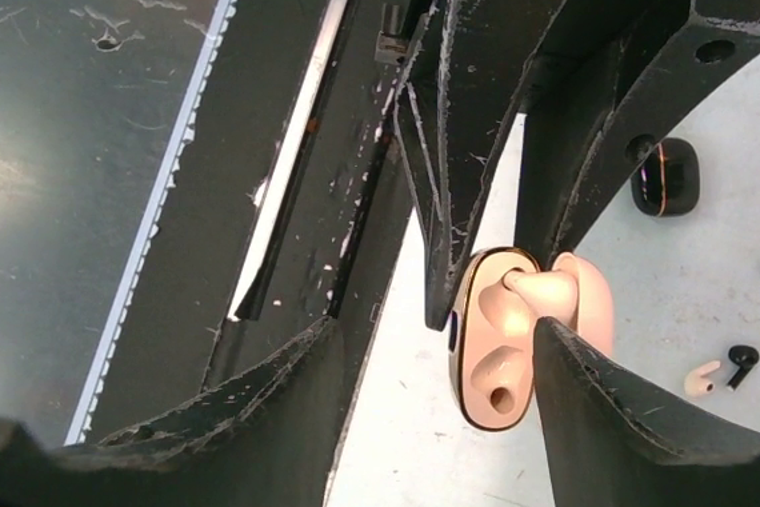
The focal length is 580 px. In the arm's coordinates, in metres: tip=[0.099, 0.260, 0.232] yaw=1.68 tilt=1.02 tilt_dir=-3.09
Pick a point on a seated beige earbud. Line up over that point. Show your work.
Seated beige earbud: at (510, 294)
Where the gripper would land: (407, 335)
Error right in the picture ≈ 0.023 m
Error up in the picture ≈ 0.010 m
Picture right, in the arm's axes = (cos(yaw), sin(yaw)) = (cos(1.68), sin(1.68)) = (-0.109, 0.994)
Picture up, in the arm's axes = (-sin(yaw), cos(yaw)) = (-0.994, -0.109)
Move = error right · picture right + error up · picture up = 0.023 · (-0.109, 0.994) + 0.010 · (-0.994, -0.109) = (-0.012, 0.022) m
New position = tip + move = (0.099, 0.260) + (-0.012, 0.022) = (0.087, 0.282) m
Length of the move = √((-0.012)² + 0.022²) = 0.025 m
Lined up before the move (within 0.02 m)? 0.025 ≥ 0.02, so no
